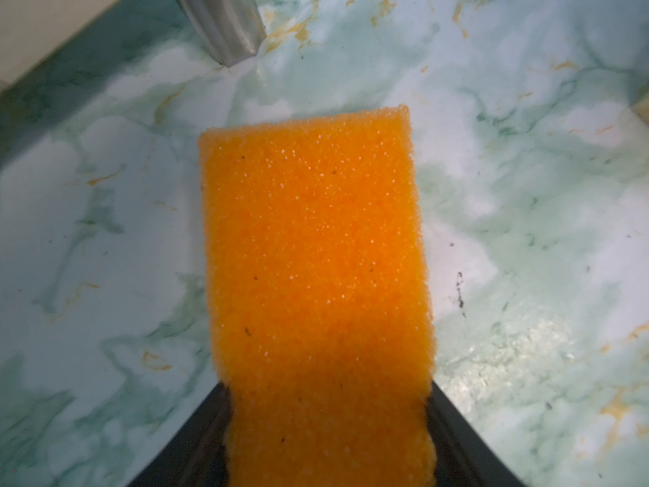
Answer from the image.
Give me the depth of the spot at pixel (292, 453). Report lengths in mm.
84
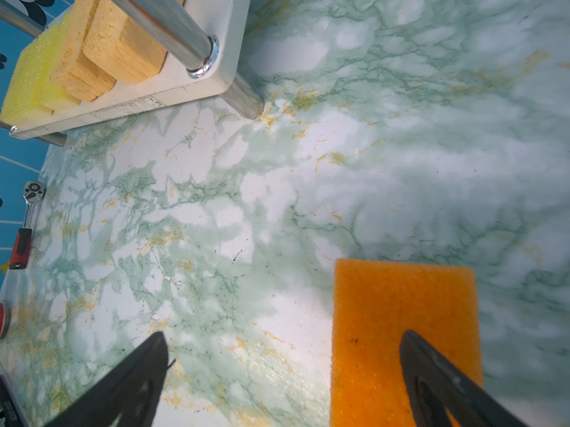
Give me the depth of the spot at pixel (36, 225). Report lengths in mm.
439
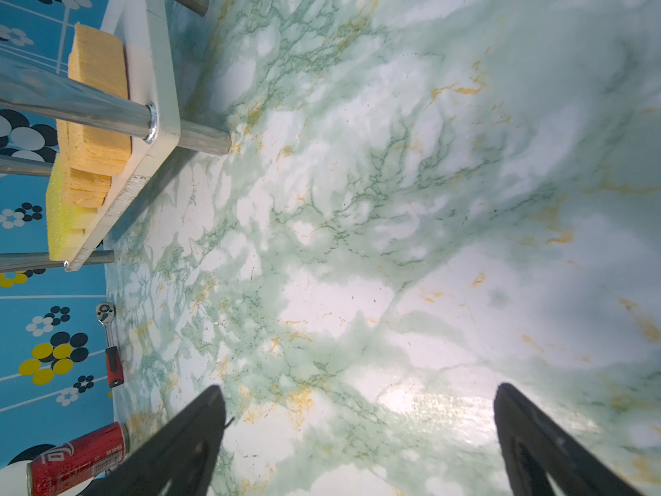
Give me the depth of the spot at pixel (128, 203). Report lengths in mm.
337
